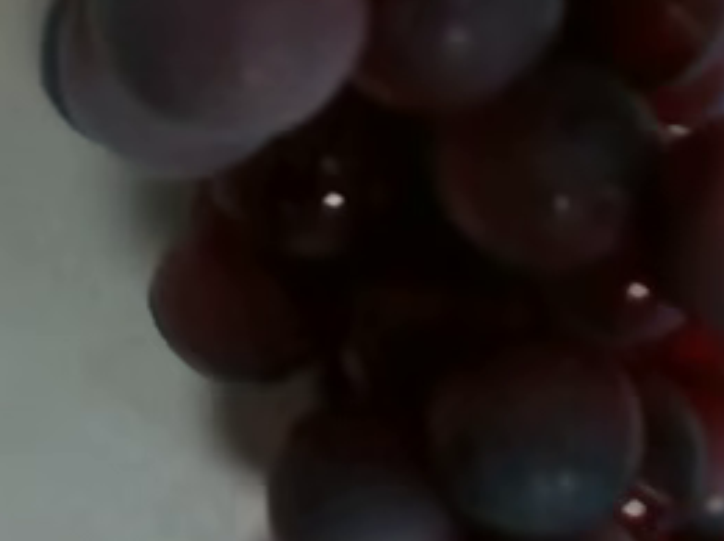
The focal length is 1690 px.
Q1. Is the spot at (23, 162) nearer to the point the photo was taken from than the spot at (398, 495)?
A1. Nope.

Q2. Please estimate how far the spot at (348, 70) lies from the spot at (23, 162). (Unit: centimeters)
A2. ~7.9 cm.

Q3. What is the depth value of the spot at (522, 215), in centimeters?
A3. ~13.6 cm.

Q4. How far is the spot at (522, 215) from the spot at (398, 495), in centimeters?
A4. ~2.7 cm.

Q5. How far from the spot at (694, 87) is the spot at (672, 387), in centimeters?
A5. ~3.4 cm.

